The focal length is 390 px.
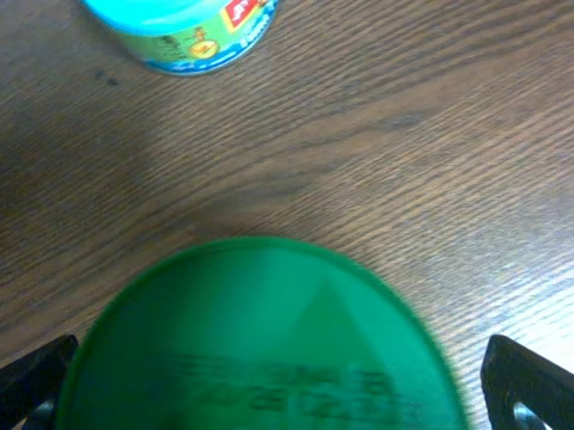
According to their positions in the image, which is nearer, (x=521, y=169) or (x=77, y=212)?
(x=521, y=169)

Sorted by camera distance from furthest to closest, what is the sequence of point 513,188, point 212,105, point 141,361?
point 212,105 > point 513,188 > point 141,361

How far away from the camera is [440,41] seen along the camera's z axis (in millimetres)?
149

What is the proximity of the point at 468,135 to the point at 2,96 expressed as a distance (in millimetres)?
201

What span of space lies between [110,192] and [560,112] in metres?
0.176

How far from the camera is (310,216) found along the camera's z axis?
0.148m

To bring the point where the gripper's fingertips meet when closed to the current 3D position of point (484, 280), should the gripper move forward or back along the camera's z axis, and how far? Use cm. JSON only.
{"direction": "forward", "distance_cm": 4.1}

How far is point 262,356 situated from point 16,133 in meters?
0.173

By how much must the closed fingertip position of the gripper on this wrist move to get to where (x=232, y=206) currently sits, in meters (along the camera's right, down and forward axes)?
(-0.021, -0.038, 0.058)

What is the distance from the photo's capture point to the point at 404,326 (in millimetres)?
58

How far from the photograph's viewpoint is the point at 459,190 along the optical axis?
0.463 ft

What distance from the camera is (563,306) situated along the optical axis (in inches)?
5.15

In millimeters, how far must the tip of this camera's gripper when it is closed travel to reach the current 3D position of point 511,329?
86

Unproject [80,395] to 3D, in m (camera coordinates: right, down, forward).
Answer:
(-0.034, 0.030, 0.063)

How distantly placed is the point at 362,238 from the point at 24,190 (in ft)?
0.478

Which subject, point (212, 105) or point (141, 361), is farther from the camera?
point (212, 105)

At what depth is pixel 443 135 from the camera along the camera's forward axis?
0.144 meters

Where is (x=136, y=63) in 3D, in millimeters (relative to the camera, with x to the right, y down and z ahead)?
(-65, -66, 167)

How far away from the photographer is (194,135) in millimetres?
159

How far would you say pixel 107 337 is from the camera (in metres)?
0.065

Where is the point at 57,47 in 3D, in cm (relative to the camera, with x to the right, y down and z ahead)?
(-10.4, -7.7, 17.4)

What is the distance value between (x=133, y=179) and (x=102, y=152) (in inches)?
0.77

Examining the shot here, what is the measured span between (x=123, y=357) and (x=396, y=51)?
0.466 ft

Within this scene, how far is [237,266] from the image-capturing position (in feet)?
0.204

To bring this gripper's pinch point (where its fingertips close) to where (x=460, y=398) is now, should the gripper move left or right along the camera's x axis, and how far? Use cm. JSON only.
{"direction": "right", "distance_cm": 2.6}

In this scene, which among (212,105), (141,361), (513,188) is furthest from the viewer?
(212,105)
